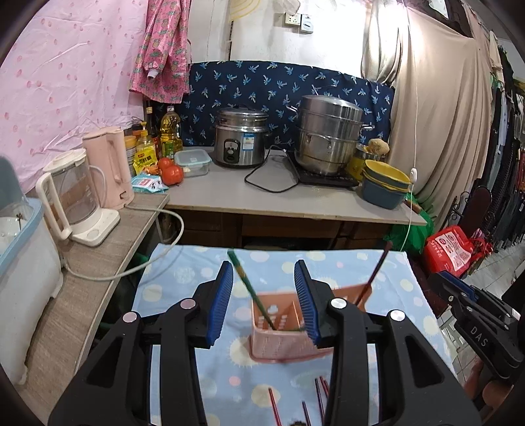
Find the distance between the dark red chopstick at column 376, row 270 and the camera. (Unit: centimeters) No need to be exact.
27 cm
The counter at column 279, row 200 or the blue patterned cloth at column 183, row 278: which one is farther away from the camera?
The counter
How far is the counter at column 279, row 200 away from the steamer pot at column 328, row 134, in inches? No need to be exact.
13 in
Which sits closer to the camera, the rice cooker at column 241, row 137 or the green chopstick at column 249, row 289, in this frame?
The green chopstick
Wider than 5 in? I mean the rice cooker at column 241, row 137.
Yes
